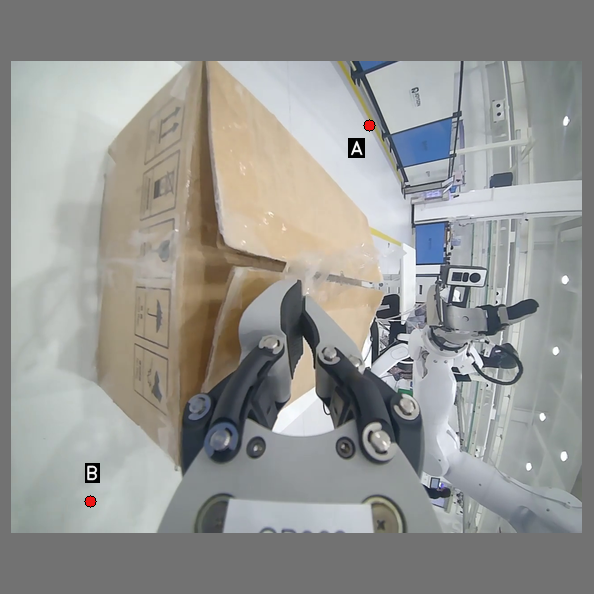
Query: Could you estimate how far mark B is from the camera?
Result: 0.19 metres
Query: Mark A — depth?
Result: 2.73 metres
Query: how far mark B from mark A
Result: 3.71 metres
